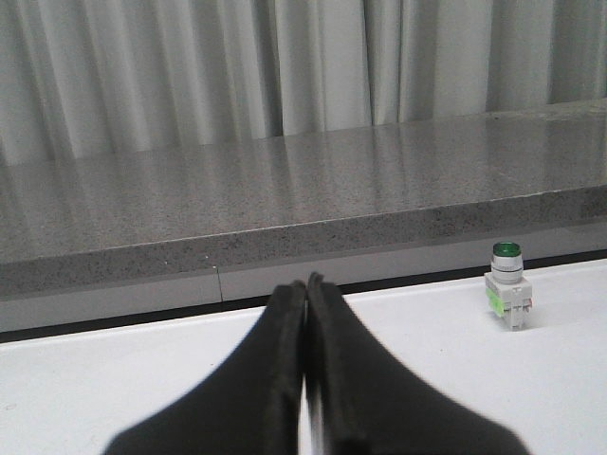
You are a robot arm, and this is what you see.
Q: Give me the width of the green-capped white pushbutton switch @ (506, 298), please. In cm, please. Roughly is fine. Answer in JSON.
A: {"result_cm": 4}
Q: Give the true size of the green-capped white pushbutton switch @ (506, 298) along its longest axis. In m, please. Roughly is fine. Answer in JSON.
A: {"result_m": 0.09}
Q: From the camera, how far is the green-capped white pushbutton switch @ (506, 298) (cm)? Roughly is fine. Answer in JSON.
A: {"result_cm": 44}
